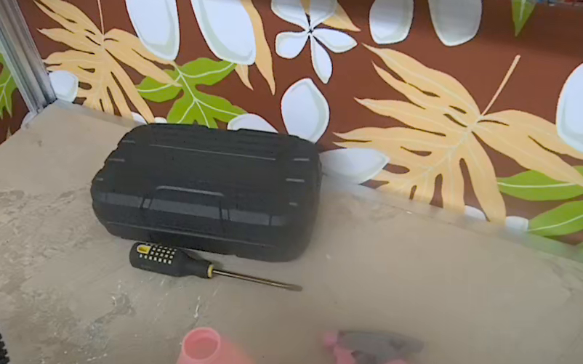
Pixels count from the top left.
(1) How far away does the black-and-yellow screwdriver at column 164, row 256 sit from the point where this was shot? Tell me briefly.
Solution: Along the camera's viewing axis, the black-and-yellow screwdriver at column 164, row 256 is 0.514m out.
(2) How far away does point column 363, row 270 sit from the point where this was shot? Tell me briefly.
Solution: Along the camera's viewing axis, point column 363, row 270 is 0.523m out.
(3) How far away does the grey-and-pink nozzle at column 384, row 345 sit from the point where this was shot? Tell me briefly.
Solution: Along the camera's viewing axis, the grey-and-pink nozzle at column 384, row 345 is 0.437m out.
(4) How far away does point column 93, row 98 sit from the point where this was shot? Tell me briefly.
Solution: Along the camera's viewing axis, point column 93, row 98 is 0.797m out.
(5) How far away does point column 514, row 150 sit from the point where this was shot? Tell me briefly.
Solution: Along the camera's viewing axis, point column 514, row 150 is 0.534m out.
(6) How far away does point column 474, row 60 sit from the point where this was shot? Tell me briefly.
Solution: Along the camera's viewing axis, point column 474, row 60 is 0.504m out.
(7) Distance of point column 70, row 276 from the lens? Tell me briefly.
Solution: In camera coordinates, point column 70, row 276 has a depth of 0.531m.
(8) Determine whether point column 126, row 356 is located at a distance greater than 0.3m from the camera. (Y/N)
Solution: Y.
